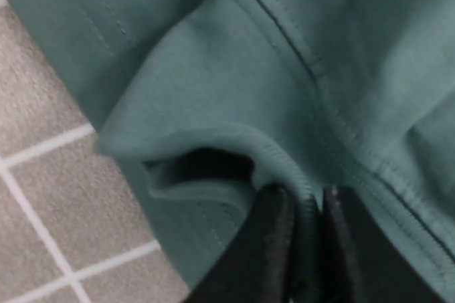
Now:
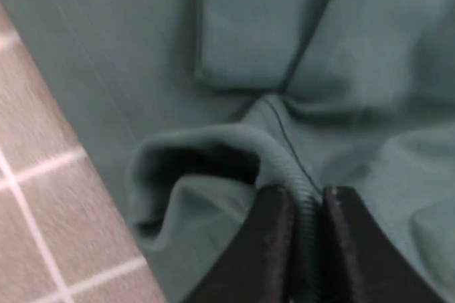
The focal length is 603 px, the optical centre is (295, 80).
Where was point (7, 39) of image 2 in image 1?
out of view
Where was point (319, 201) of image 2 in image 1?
on the gripper
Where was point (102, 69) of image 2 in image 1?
out of view
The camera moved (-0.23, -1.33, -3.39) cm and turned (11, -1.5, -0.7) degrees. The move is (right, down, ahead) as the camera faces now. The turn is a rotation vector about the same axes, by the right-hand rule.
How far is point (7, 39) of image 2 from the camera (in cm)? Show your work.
Match in image 1: out of view, so can't triangulate
Estimated depth ≈ 18.5 cm
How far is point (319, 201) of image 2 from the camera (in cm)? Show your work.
Match in image 1: it moves with the camera, so can't triangulate
Estimated depth ≈ 11.1 cm
